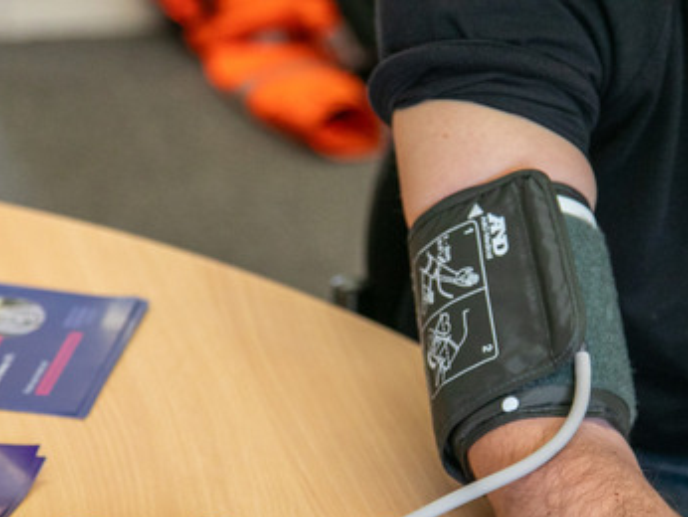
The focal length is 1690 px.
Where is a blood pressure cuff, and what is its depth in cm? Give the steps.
Pixel: (514, 311)
Edges: (470, 478), (510, 175)
Apparent size = √((510 − 470)² + (478 − 175)²) = 306 px
Real size ≈ 14.6 cm
Distance from the camera = focal length × real size ÷ apparent size = 1690 × 14.6 ÷ 306 = 80.6 cm
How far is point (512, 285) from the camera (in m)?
0.802
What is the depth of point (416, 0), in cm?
85.6
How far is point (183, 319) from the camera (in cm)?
95.3
